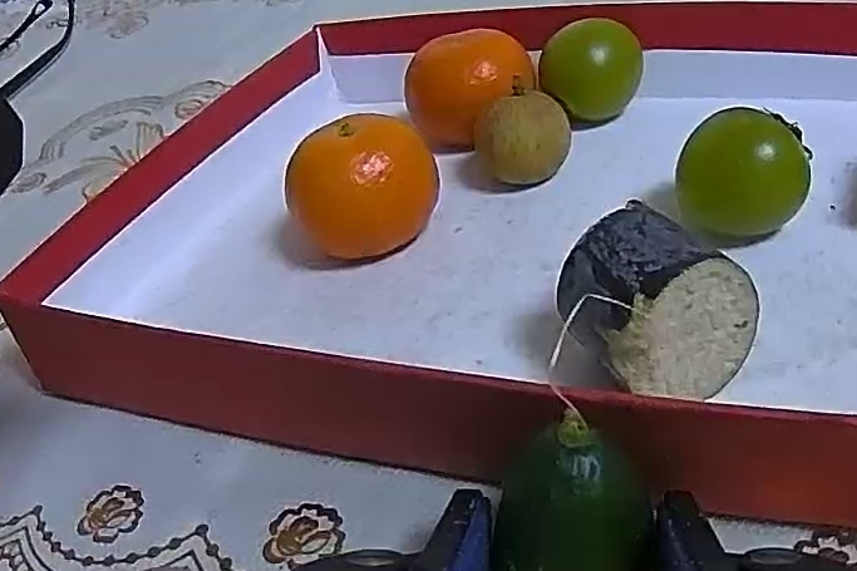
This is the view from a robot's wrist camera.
Carrying the green tomato at (745, 163) to the dark green fruit at (571, 542) means a horizontal move to the left in the frame.
Along the image's vertical axis, the green tomato at (745, 163) is displaced from the dark green fruit at (571, 542) in this direction: up.
Camera depth of the dark green fruit at (571, 542) relative to the green tomato at (745, 163): closer.
